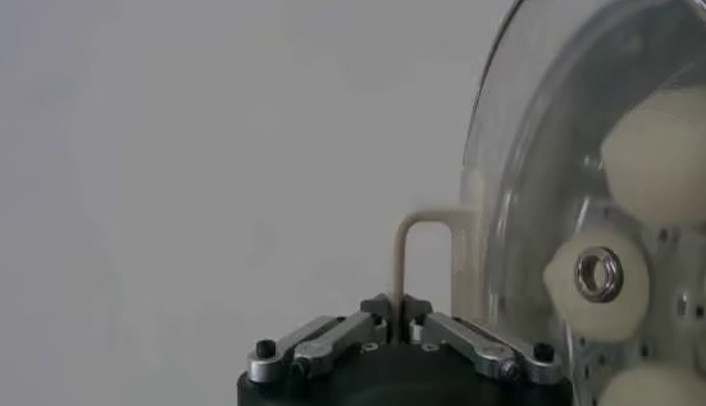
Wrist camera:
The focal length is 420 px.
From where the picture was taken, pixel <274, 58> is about 51.6 cm away.
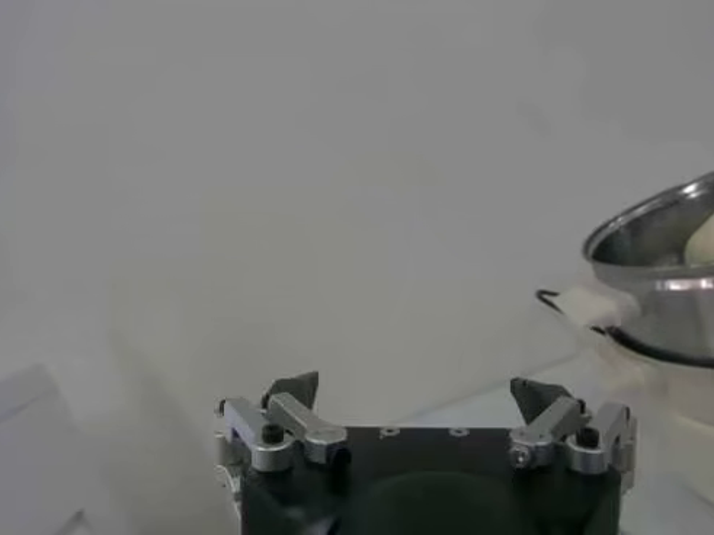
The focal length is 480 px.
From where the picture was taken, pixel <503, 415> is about 63.0 cm away.
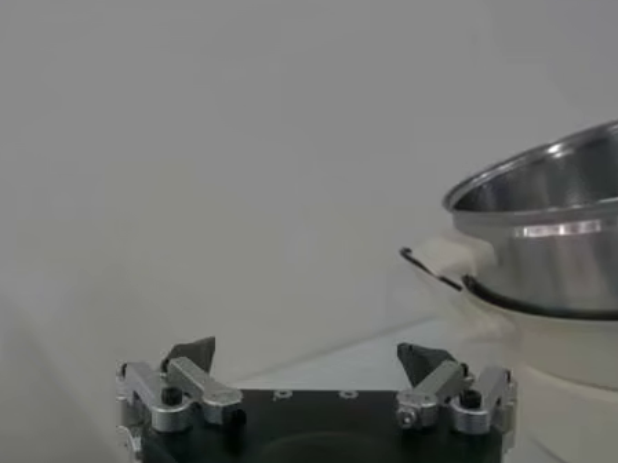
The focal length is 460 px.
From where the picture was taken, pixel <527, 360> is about 33.7 cm away.
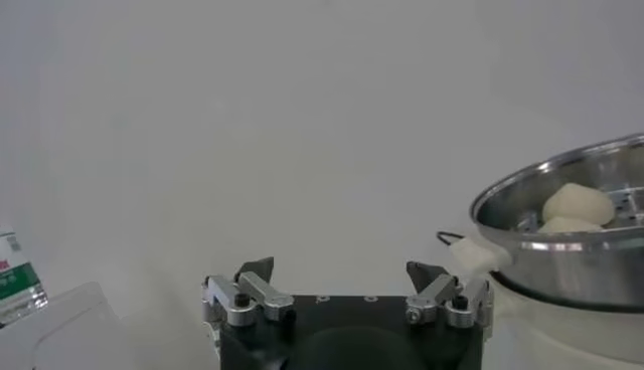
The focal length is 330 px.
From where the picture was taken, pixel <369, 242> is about 69.5 cm away.
